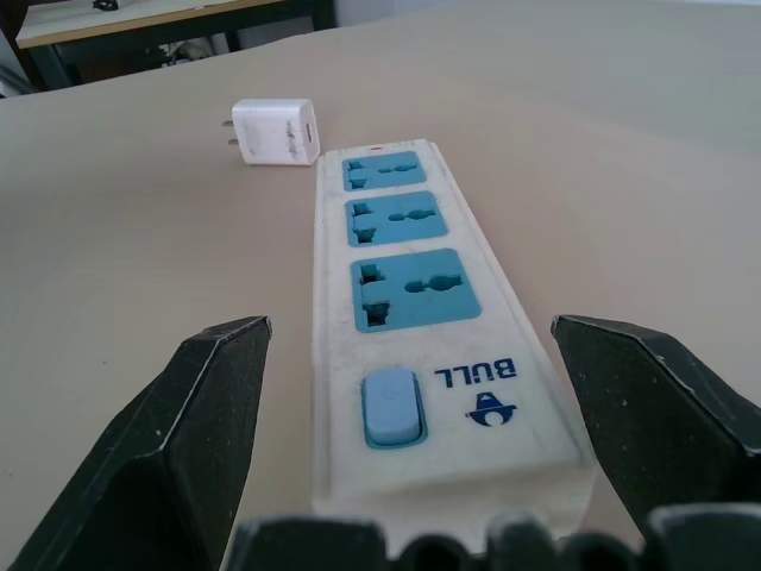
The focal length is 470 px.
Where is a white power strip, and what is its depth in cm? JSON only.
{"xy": [450, 427], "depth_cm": 9.2}
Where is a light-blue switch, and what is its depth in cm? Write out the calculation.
Position in the image: (392, 407)
Endpoints: (363, 413), (420, 403)
Size in the image = √((420 - 363)² + (413 - 403)²) = 58 px
True size ≈ 1.2 cm
Distance = focal length × true size / size in the image = 470 × 1.2 / 58 = 9.7 cm
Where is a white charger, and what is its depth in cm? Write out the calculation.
Position in the image: (276, 130)
Endpoints: (236, 132), (316, 132)
Size in the image = 316 - 236 = 80 px
True size ≈ 4.7 cm
Distance = focal length × true size / size in the image = 470 × 4.7 / 80 = 27.6 cm
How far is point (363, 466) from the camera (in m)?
0.09
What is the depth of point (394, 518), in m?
0.09
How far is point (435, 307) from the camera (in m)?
0.12
